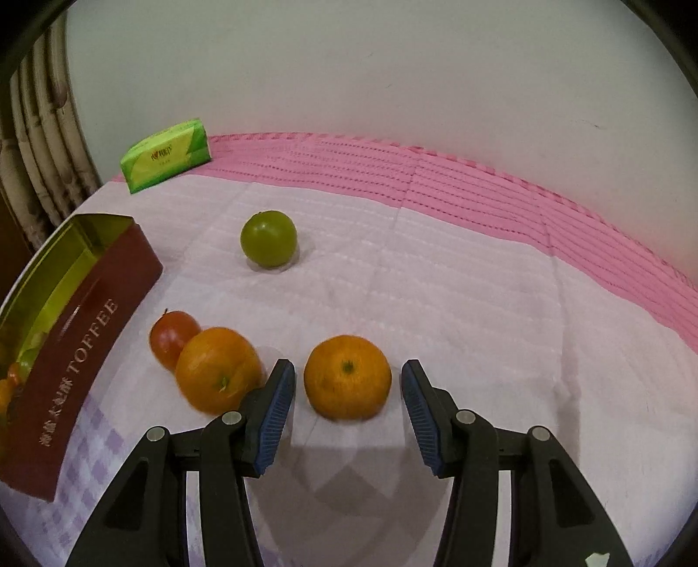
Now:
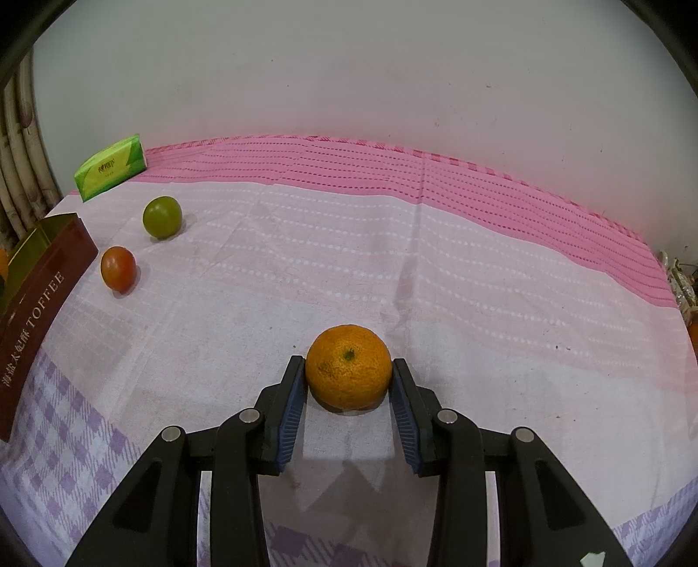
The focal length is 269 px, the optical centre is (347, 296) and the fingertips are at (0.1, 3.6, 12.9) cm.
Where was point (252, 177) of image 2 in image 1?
[369, 193]
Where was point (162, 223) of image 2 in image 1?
[271, 247]
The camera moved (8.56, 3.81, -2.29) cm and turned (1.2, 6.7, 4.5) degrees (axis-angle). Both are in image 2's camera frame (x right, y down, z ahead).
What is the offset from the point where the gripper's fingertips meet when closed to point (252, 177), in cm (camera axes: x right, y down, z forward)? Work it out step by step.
Same point in image 1: (369, 193)
Lens distortion: too large to triangulate
Depth by eye ≈ 25.4 cm
Right of the camera ≈ -10.1 cm
Down from the camera ≈ -12.7 cm
From the fingertips = (right, down, depth) − fingertips = (-10.1, -12.7, 25.4) − (0.1, 3.6, 12.9) = (-10.2, -16.3, 12.5) cm
If I closed now, would that point be between the fingertips? no
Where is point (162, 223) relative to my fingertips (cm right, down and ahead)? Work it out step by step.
Same point in image 1: (271, 247)
Lens distortion: too large to triangulate
Depth by eye ≈ 17.5 cm
Right of the camera ≈ -15.0 cm
Down from the camera ≈ -5.9 cm
From the fingertips = (right, down, depth) − fingertips = (-15.0, -5.9, 17.5) − (0.1, 3.6, 12.9) = (-15.1, -9.5, 4.6) cm
If I closed now, would that point be between the fingertips? no
